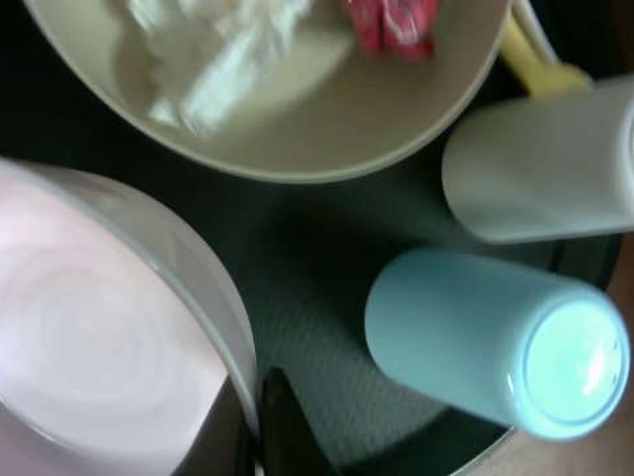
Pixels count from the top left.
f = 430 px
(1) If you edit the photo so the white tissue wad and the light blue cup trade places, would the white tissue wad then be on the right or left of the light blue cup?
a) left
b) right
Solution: b
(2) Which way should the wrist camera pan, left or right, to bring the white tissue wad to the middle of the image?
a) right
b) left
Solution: b
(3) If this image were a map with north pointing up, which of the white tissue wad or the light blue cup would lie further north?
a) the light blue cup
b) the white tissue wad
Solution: b
